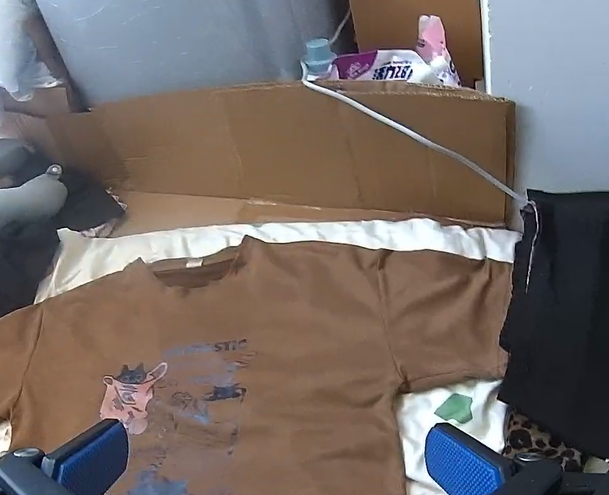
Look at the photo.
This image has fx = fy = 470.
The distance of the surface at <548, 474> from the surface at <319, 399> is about 0.46 m.
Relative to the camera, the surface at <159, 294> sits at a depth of 0.69 m.
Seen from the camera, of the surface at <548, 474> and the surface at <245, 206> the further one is the surface at <245, 206>.
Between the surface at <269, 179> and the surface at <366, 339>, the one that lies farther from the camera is the surface at <269, 179>.
